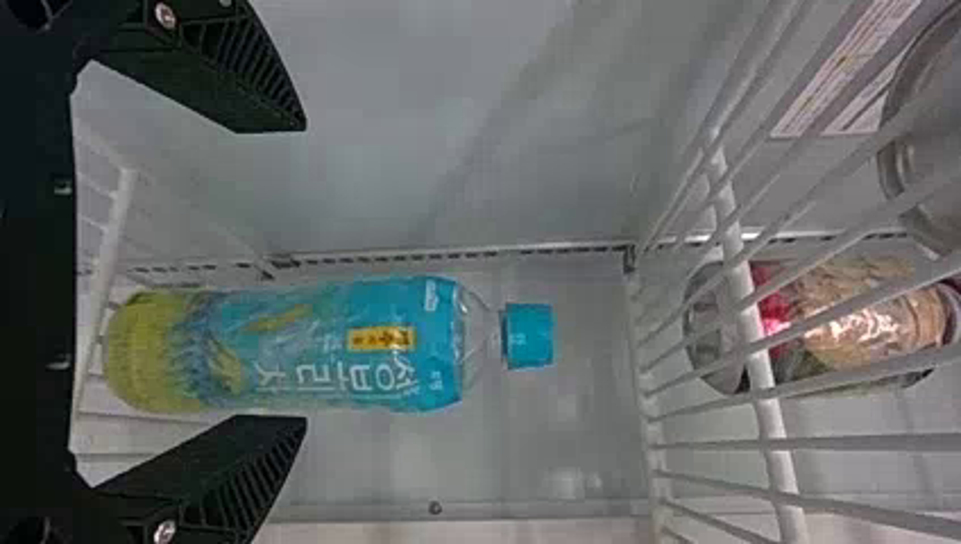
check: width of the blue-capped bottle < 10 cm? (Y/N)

Y

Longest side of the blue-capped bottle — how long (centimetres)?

20.0 cm

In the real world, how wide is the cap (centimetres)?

2.2 cm

